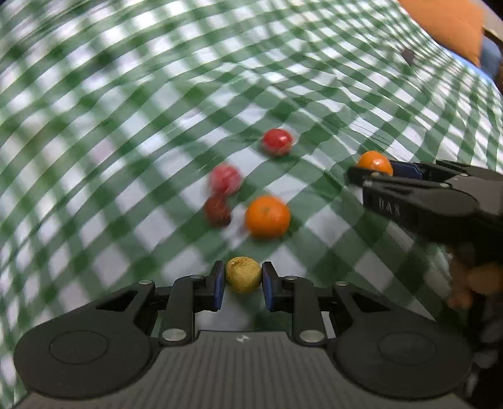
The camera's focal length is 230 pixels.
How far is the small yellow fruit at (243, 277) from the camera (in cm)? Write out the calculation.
Actual size ≈ 2.2 cm
Edge pixels: (243, 256), (243, 292)
Size in the image = 292 - 256 = 36 px
Depth = focal length · actual size / size in the image = 230 · 2.2 / 36 = 14.1 cm
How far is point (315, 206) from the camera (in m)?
0.207
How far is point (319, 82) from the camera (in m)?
0.325
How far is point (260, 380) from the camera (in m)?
0.043
